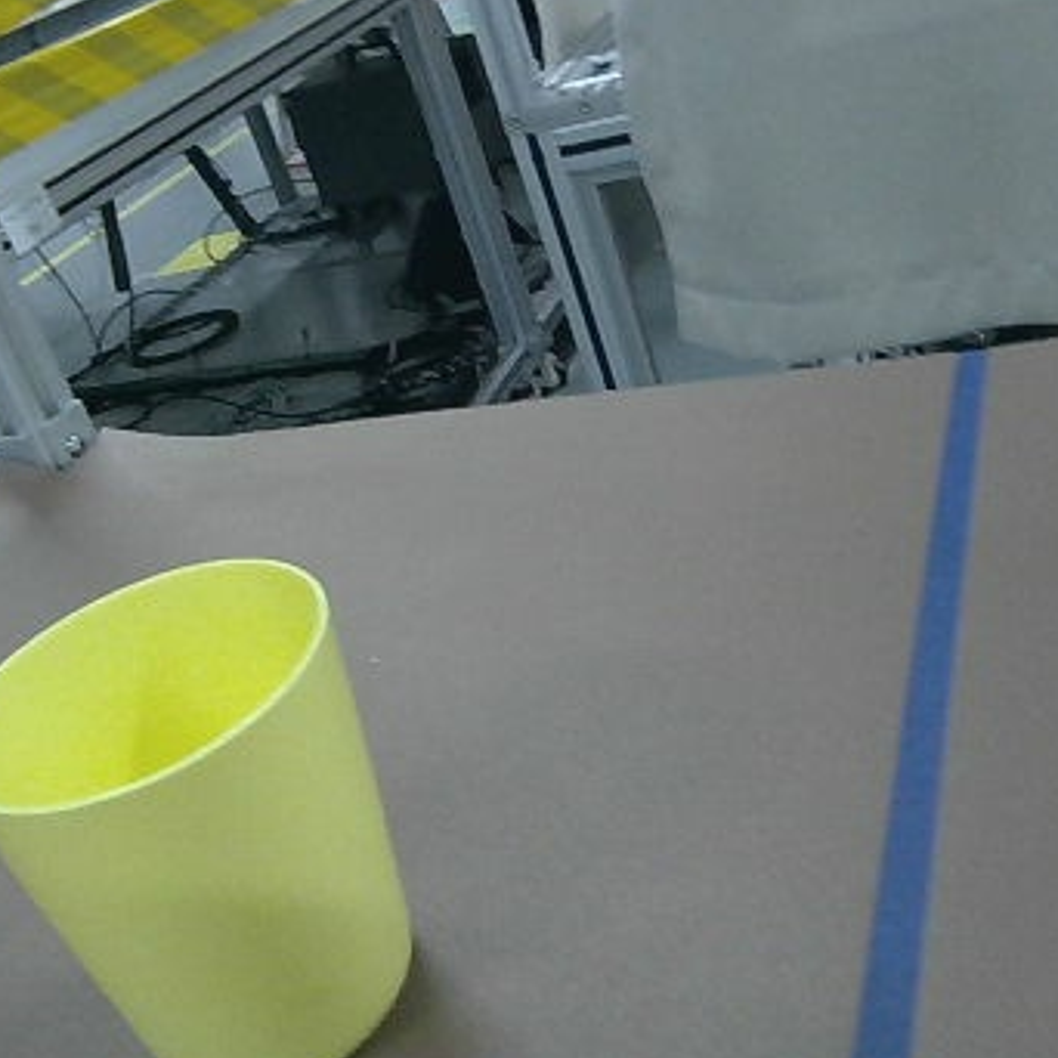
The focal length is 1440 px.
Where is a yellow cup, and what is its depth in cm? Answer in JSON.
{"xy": [267, 867], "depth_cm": 27.3}
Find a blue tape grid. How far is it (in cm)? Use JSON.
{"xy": [892, 985], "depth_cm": 26.9}
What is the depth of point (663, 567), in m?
0.421
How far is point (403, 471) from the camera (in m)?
0.537
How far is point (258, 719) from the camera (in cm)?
26.4
